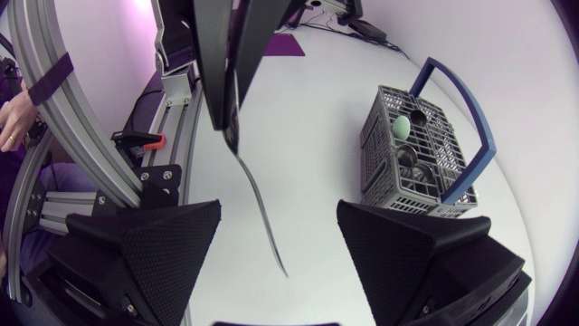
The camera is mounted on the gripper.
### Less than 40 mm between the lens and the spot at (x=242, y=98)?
Nope

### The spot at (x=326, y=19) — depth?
About 1064 mm

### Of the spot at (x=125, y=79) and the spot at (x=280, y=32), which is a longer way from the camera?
The spot at (x=125, y=79)

